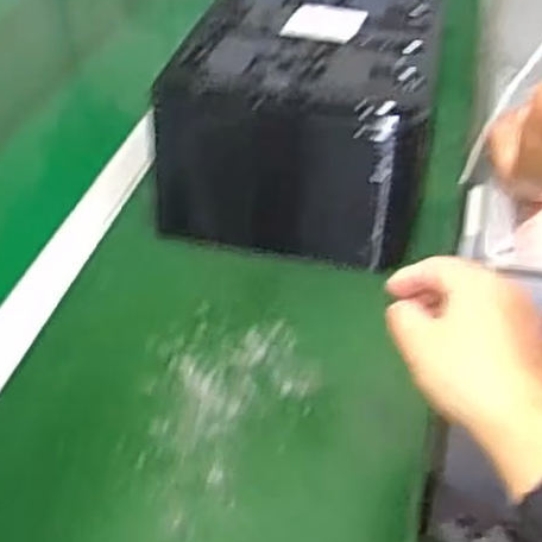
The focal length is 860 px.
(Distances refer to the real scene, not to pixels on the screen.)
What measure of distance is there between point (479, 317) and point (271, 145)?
300mm

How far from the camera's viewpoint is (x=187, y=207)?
731 mm

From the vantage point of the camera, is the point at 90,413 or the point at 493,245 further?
the point at 493,245

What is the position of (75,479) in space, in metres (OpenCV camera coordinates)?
(-0.124, 0.132, 0.542)

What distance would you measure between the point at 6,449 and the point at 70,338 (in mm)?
109

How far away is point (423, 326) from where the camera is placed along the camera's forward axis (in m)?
0.437

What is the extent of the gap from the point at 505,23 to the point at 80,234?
82.2 cm

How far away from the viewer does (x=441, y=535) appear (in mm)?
397

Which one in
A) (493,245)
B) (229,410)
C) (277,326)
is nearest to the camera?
(229,410)

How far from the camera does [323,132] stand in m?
0.665

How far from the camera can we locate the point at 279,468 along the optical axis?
554mm

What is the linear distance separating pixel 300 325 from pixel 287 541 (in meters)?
0.185

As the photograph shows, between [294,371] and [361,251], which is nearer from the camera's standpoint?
[294,371]

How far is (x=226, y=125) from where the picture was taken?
0.701 m

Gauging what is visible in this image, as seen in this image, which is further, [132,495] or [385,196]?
[385,196]

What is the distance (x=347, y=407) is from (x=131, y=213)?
285 millimetres

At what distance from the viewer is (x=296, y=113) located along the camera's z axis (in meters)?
0.661

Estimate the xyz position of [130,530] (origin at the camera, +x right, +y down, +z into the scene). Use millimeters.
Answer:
(-84, 155, 515)

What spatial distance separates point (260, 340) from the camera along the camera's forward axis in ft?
2.114

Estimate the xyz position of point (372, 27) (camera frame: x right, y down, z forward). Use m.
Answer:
(0.088, -0.212, 0.748)

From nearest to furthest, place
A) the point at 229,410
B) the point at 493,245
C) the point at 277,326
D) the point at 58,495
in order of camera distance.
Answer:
the point at 58,495
the point at 229,410
the point at 277,326
the point at 493,245

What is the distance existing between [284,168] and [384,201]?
8.3 centimetres

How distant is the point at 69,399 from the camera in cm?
59.3
